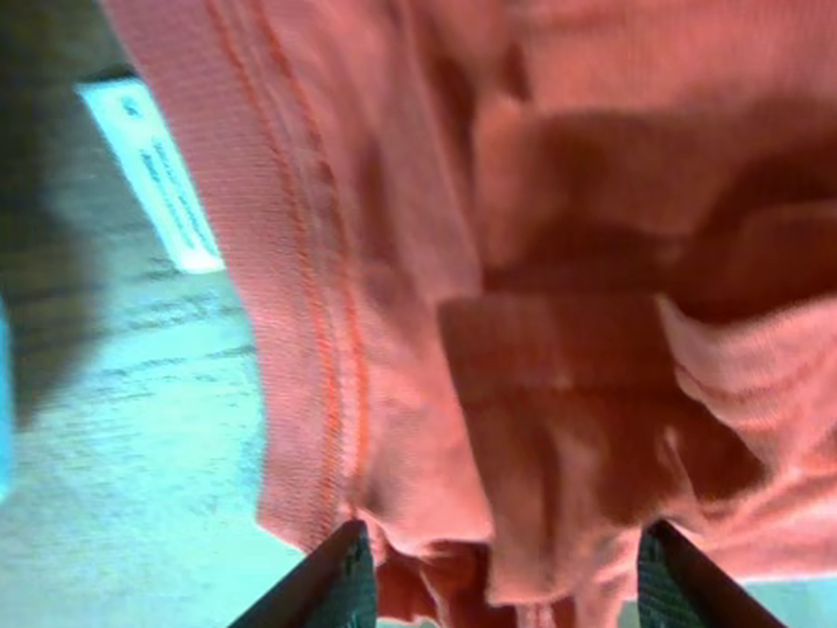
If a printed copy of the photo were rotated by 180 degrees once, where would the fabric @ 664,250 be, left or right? left
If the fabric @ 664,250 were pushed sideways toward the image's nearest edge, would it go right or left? right
